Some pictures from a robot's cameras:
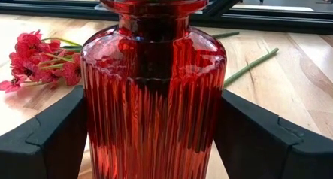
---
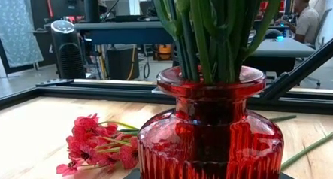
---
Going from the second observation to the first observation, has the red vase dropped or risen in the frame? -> risen
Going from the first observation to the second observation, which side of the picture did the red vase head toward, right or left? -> right
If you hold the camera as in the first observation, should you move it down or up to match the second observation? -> up
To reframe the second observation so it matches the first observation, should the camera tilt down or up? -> down
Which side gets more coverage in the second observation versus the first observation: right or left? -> left
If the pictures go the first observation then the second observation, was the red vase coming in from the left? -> yes
